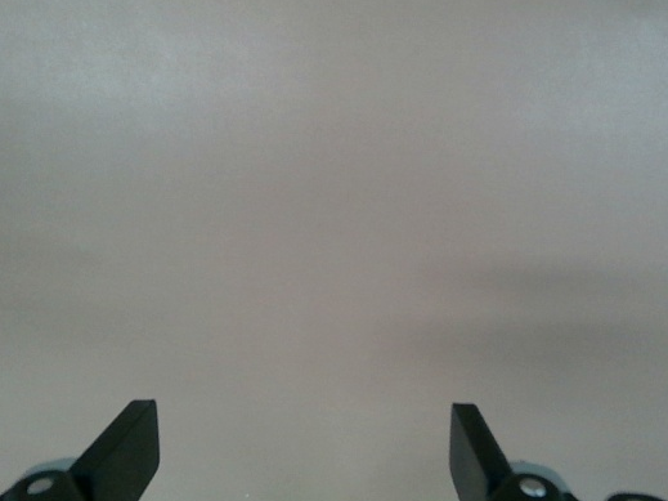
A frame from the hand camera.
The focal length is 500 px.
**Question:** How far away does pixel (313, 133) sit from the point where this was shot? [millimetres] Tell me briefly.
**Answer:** About 564 millimeters from the camera.

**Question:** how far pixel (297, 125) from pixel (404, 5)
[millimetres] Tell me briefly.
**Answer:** Roughly 175 millimeters.

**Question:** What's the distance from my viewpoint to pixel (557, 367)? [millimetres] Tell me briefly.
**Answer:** Estimated at 617 millimeters.

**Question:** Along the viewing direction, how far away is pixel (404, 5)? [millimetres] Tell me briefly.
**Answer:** Maybe 531 millimeters.

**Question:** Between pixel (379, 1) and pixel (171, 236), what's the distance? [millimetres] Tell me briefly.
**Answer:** About 356 millimeters.

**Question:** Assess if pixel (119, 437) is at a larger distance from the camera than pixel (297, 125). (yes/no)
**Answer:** No.

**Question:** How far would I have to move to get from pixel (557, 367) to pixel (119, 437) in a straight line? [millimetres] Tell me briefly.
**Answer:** Estimated: 599 millimeters.

